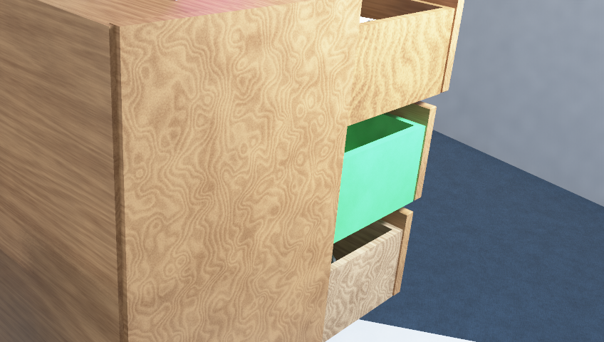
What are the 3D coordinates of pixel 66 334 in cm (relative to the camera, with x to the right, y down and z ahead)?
(-17.2, 12.0, 50.5)

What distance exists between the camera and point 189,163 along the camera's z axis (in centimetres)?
43.8

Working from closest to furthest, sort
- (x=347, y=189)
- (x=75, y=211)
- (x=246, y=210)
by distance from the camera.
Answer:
1. (x=75, y=211)
2. (x=246, y=210)
3. (x=347, y=189)

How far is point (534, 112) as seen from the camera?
337.3cm

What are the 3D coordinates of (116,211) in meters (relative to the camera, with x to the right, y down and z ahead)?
(-0.111, 0.024, 0.413)

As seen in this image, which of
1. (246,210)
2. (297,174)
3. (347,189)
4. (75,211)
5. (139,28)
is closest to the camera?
(139,28)

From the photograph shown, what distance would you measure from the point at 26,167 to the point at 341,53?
9.43 inches

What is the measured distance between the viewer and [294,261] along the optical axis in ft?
1.863

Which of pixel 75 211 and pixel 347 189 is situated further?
pixel 347 189

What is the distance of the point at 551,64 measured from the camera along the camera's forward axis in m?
3.249

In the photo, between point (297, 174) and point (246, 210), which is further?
point (297, 174)

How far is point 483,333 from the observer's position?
2241mm

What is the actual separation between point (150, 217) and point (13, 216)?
0.146 meters

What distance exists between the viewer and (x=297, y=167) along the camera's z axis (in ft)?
1.726

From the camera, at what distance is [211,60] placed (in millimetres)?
423

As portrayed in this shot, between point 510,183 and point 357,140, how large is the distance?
108.45 inches

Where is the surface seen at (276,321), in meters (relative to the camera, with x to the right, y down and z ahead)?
(-0.022, 0.126, 0.577)

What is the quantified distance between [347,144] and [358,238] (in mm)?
106

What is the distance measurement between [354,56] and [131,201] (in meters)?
0.215

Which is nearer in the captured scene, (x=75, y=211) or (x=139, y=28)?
(x=139, y=28)

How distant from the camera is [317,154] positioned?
1.772 ft

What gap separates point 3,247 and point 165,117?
0.725 ft

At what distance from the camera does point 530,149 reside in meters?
3.431
